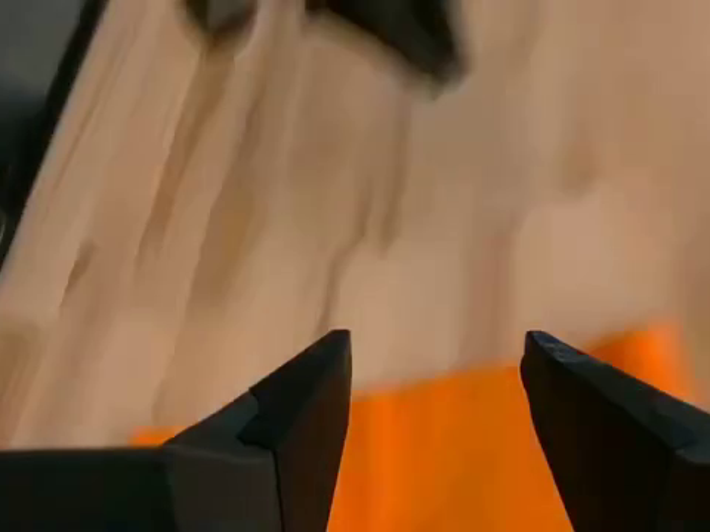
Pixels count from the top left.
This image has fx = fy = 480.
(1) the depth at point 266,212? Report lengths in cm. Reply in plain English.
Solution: It's roughly 33.7 cm from the lens.
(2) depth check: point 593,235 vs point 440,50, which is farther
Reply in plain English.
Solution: point 593,235
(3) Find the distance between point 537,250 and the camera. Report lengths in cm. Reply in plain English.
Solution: Somewhere near 30.1 cm.
